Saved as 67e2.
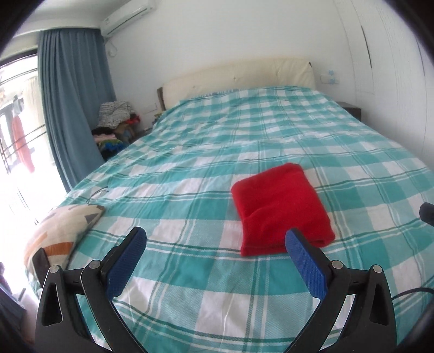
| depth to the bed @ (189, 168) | 0.62 m. |
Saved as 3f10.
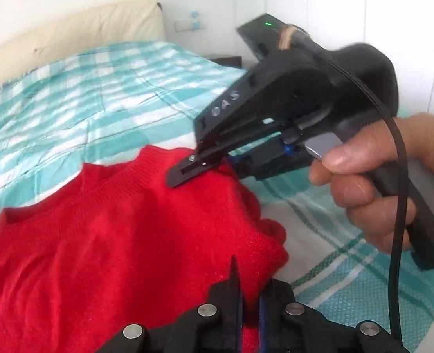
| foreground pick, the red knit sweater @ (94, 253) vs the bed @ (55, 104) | The red knit sweater. |
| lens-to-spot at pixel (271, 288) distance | 0.09 m. |
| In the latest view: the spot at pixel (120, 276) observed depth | 0.15 m. |
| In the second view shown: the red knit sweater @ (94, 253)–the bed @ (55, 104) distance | 0.97 m. |
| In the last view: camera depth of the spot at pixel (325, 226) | 0.19 m. |
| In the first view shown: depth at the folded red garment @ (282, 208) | 0.31 m. |
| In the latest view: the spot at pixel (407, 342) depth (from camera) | 0.09 m. |
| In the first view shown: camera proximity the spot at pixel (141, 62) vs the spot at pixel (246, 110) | The spot at pixel (246, 110). |
